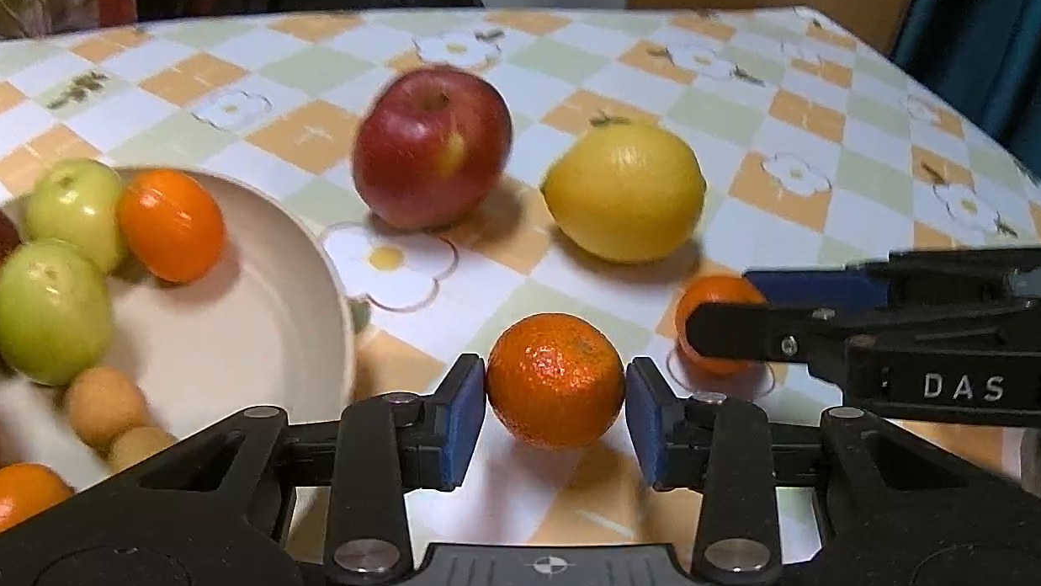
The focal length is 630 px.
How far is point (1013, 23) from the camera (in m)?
0.523
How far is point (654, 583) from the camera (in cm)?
5.7
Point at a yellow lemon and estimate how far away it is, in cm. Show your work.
Location: (627, 193)
Opposite edges: (578, 246), (681, 140)
Size in the image = √((681 - 578)² + (246 - 140)²) = 148 px
True size ≈ 5.9 cm
Depth = focal length × true size / size in the image = 630 × 5.9 / 148 = 25.1 cm
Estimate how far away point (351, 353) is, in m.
0.174
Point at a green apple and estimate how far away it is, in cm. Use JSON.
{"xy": [75, 200], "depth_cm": 18.1}
